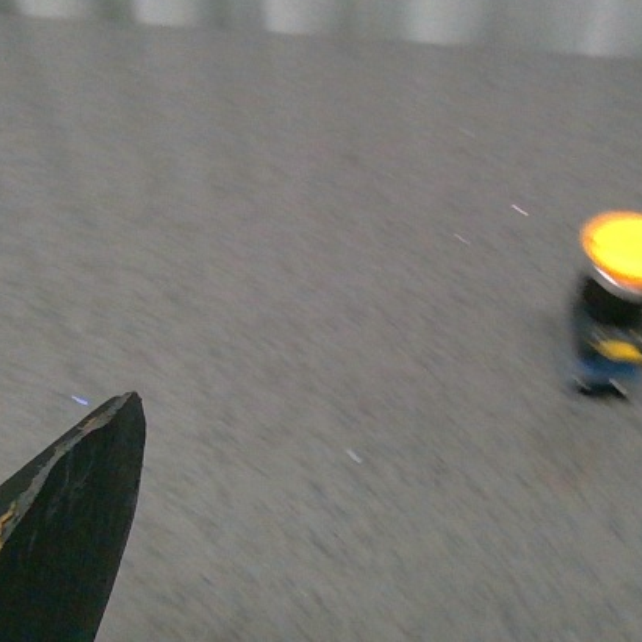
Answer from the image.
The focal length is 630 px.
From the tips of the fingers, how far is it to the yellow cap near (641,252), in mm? About 181 mm straight-line.
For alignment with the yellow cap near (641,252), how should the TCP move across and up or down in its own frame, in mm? The gripper should go 111 mm right and 43 mm down.
